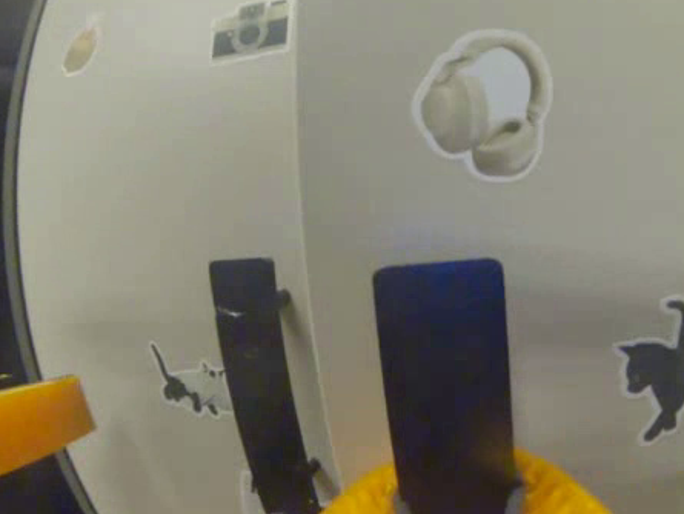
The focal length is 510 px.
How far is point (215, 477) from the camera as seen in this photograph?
0.231 metres

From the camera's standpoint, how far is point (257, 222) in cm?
21.0

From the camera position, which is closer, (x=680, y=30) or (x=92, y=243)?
(x=680, y=30)

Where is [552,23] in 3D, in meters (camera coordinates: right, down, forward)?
(0.067, -0.090, 0.137)

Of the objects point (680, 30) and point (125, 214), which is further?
point (125, 214)

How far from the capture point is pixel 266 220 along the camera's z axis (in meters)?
0.209

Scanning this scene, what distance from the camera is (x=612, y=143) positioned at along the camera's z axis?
136mm

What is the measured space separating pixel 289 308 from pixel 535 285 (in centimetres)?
10.4

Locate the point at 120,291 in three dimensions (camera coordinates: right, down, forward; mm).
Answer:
(-119, 20, 241)

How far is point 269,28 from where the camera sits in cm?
20.7

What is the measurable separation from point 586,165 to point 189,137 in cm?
17.5

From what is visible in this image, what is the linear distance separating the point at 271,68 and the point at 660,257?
18.3cm

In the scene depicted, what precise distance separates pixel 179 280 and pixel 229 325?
6.1 cm

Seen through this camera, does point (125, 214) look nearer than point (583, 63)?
No

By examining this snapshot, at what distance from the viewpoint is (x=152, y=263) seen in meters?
0.232

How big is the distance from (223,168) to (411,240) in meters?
0.107

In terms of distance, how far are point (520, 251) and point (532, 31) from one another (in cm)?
8.5

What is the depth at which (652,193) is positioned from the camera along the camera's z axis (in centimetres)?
13.5

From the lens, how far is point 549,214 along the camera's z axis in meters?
0.143

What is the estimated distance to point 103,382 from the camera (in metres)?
0.252

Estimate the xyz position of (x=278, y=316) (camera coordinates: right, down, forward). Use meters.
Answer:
(-0.024, 0.024, 0.177)
